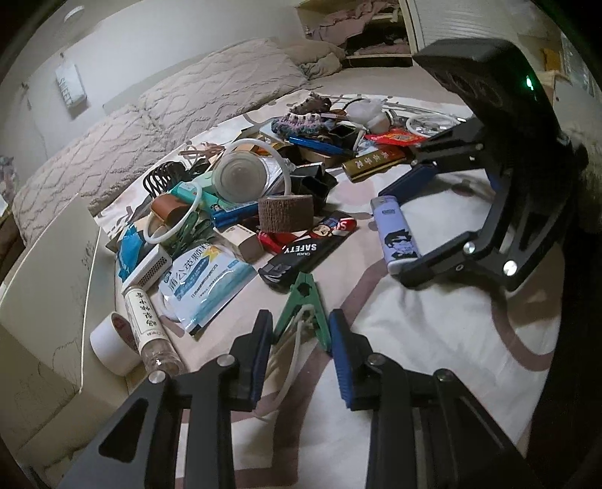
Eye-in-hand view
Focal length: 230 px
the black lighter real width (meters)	0.024
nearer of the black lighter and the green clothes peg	green clothes peg
